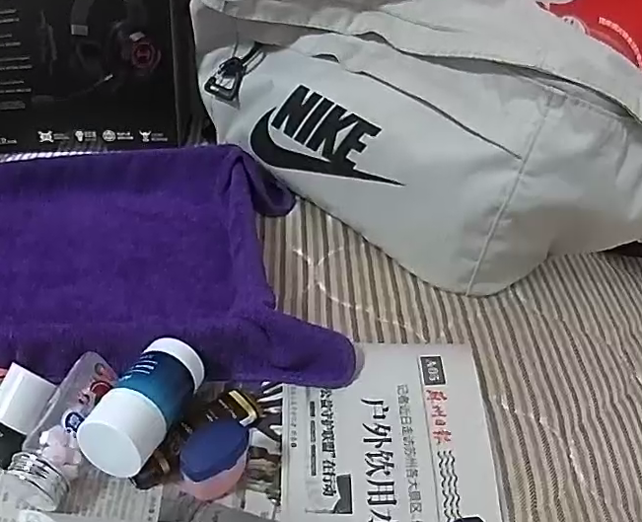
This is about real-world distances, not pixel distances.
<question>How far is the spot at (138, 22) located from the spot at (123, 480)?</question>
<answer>367 mm.</answer>
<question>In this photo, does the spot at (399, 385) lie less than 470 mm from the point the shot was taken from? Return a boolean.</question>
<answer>True</answer>
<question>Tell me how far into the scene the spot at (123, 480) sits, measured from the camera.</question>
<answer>278 mm.</answer>
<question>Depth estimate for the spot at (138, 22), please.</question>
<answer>464 mm.</answer>
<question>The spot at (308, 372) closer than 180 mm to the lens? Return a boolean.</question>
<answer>False</answer>
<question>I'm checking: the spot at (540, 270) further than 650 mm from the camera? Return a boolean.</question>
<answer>False</answer>
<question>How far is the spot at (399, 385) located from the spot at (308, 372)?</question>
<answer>53 mm.</answer>
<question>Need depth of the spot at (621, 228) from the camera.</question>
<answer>371 mm.</answer>
